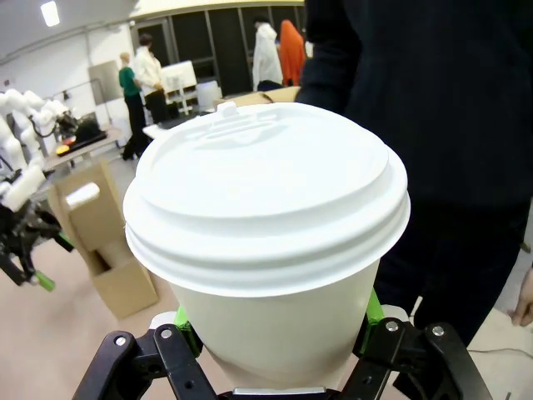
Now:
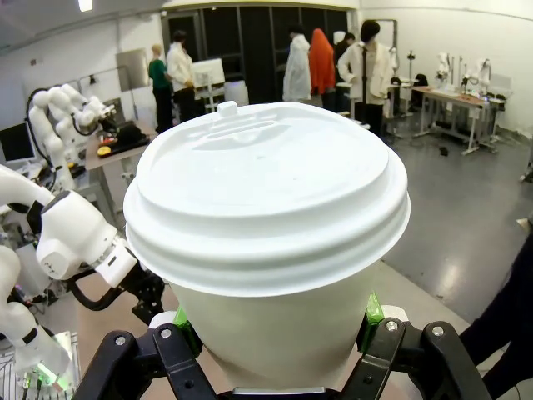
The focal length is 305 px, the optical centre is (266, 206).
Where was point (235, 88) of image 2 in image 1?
[206, 89]
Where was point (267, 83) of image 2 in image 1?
[243, 84]
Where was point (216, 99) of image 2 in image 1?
[190, 102]
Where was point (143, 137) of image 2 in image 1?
[102, 133]
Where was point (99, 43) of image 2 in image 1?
[70, 58]
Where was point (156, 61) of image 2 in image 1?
[126, 68]
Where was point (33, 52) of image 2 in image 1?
[6, 73]
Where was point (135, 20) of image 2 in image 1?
[104, 32]
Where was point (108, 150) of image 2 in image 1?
[67, 148]
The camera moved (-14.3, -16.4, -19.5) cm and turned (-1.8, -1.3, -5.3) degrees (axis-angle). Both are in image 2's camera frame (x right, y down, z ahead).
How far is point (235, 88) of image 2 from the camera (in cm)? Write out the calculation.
In image 1: (206, 89)
Lens distortion: too large to triangulate
Depth by eye ≈ 451.5 cm
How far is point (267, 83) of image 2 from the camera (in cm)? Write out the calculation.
In image 1: (243, 84)
Lens distortion: too large to triangulate
Depth by eye ≈ 669.3 cm
